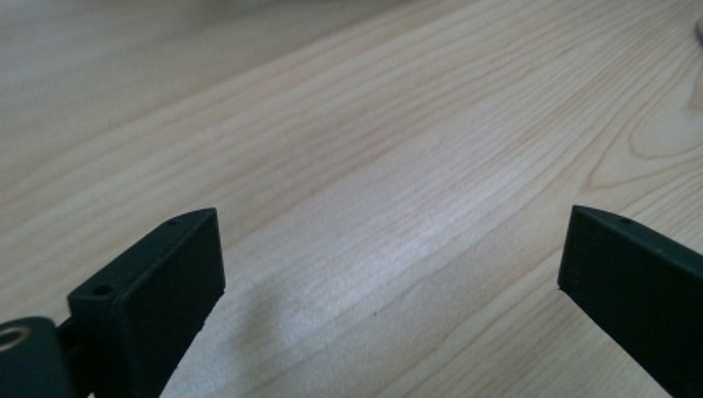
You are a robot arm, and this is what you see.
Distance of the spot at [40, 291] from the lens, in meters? 0.154 m
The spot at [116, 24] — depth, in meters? 0.255 m
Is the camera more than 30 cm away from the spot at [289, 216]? no
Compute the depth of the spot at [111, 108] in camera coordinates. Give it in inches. 8.3 in
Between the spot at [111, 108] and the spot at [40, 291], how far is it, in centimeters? 10.9 cm
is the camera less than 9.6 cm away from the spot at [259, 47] no
